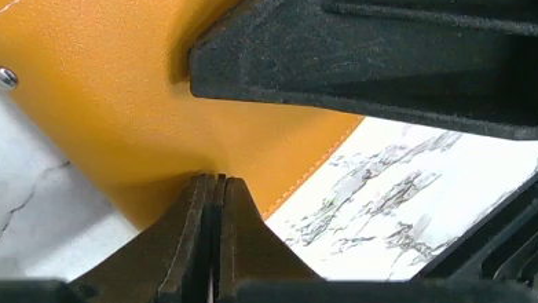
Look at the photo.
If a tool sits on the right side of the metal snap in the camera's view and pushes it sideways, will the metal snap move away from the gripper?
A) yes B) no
A
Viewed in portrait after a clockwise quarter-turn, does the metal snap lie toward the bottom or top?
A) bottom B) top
B
